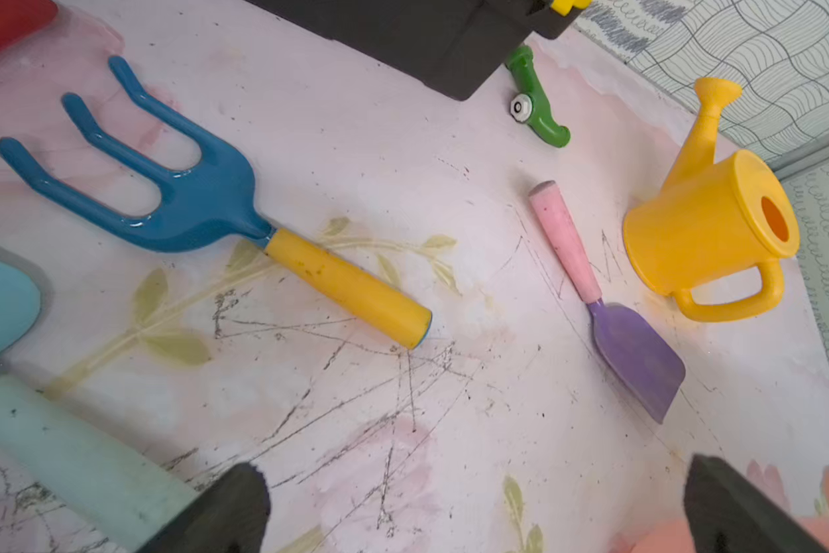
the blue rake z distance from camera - 236mm
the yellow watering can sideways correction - 205mm to the right
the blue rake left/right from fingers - 144mm to the left
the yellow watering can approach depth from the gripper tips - 279mm
